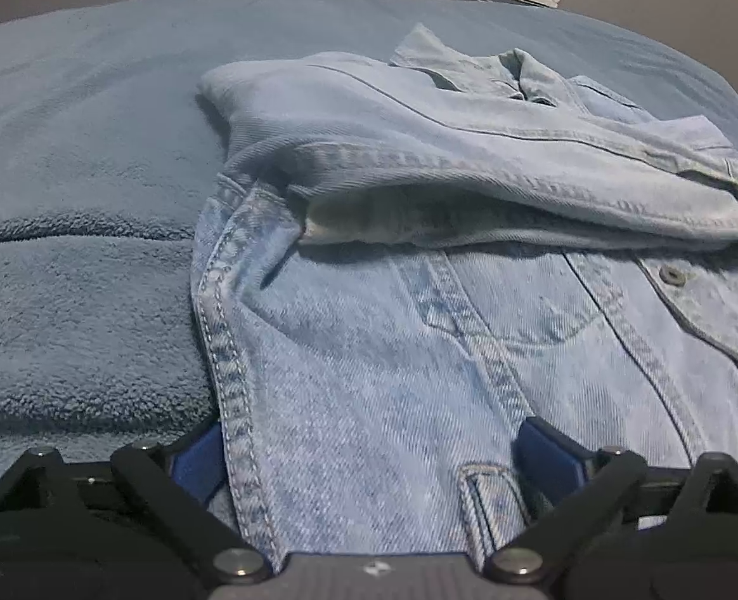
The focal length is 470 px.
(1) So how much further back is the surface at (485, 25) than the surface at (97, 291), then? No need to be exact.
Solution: approximately 21 inches
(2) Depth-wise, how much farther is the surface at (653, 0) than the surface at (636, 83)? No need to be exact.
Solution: approximately 37 inches
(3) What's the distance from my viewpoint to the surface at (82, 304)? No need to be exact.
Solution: approximately 6 inches
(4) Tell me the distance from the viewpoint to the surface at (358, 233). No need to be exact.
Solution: approximately 7 inches
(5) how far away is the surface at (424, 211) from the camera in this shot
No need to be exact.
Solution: approximately 7 inches
